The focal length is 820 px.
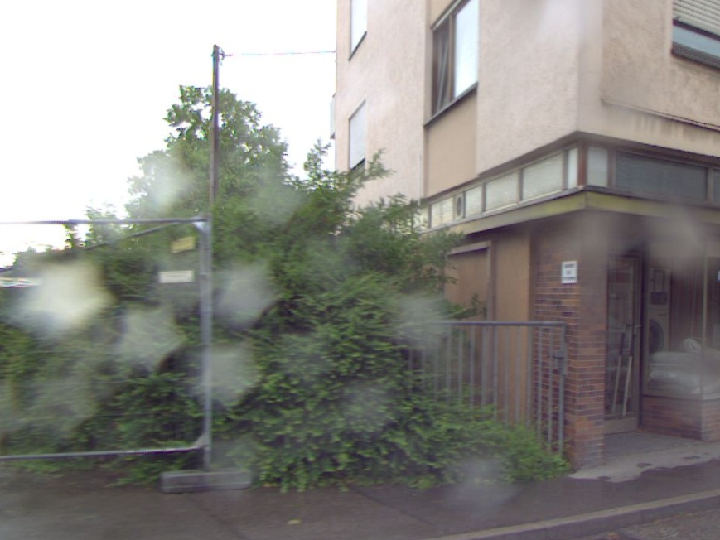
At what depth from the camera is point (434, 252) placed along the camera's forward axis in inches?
368

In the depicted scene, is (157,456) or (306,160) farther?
(306,160)

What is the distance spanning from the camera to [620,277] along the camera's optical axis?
11.4 metres

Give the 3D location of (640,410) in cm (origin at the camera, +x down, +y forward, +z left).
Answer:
(160, 947, -331)

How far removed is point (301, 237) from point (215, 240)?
2.66ft

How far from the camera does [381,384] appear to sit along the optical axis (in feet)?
23.2

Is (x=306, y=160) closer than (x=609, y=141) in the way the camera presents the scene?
No

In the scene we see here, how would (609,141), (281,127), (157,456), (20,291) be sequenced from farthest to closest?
(281,127), (20,291), (609,141), (157,456)

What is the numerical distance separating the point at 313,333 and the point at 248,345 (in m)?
0.58

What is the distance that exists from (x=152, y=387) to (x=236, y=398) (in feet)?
2.29

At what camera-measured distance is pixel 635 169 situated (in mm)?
7889

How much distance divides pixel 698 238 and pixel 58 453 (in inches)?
274

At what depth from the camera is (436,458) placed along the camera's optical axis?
6.98m

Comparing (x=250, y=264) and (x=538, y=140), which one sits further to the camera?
(x=538, y=140)

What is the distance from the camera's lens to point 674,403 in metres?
9.21

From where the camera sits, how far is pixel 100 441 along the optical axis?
730cm

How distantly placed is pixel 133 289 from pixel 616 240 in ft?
17.9

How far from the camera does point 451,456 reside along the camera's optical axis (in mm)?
7102

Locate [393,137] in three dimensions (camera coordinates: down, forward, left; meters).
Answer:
(-2.16, 14.01, -0.58)

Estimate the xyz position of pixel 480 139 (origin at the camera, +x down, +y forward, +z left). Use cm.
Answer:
(-146, 958, -141)

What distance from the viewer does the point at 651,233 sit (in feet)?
31.2

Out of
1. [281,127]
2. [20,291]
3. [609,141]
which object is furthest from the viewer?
[281,127]

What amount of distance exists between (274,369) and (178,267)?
1.14 metres
